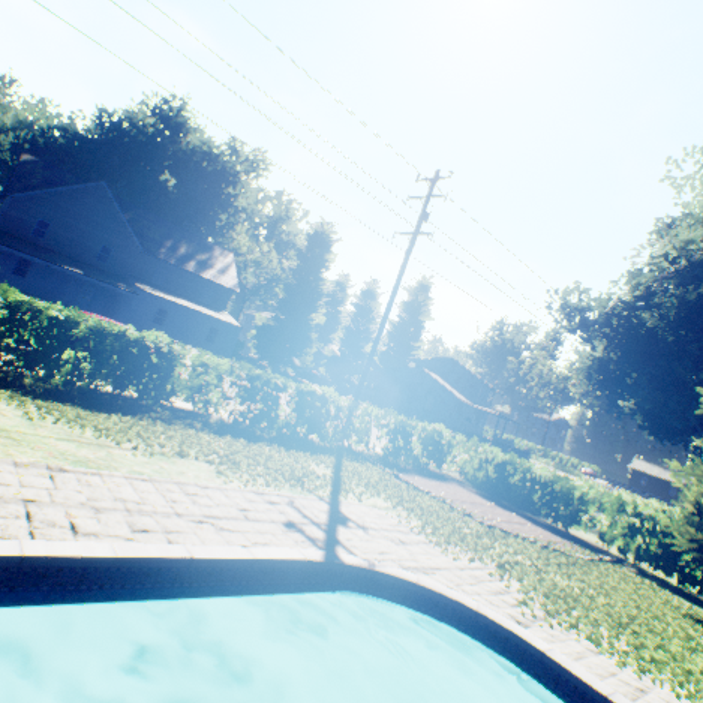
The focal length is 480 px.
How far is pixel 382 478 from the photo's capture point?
14.5m

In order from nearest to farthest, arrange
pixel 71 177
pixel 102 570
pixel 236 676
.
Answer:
pixel 102 570 < pixel 236 676 < pixel 71 177

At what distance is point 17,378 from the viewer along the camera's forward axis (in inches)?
441

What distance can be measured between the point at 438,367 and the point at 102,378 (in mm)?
61786

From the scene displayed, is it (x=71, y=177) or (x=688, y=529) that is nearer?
(x=688, y=529)

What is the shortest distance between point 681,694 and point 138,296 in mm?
42896

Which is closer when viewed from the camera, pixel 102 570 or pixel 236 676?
pixel 102 570

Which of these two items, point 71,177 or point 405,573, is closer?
point 405,573

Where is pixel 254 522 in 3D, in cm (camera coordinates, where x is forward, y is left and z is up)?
(764, 144, -254)

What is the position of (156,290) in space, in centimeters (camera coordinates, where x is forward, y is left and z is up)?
(4458, 1756, 580)

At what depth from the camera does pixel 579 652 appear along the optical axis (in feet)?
22.9

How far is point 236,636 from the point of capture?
6.45 m

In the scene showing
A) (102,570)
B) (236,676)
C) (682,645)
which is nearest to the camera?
(102,570)

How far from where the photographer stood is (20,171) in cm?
4133

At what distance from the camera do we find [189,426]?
12317 millimetres

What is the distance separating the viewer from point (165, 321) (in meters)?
43.7

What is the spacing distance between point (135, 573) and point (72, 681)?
3.55ft

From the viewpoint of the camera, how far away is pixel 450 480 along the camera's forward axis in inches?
773

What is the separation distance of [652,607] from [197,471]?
10131 millimetres

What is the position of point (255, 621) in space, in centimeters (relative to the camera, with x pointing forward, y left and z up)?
(659, 120, -342)

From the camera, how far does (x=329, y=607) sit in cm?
723

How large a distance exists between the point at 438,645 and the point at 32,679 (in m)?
4.99

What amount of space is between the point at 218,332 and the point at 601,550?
126 ft
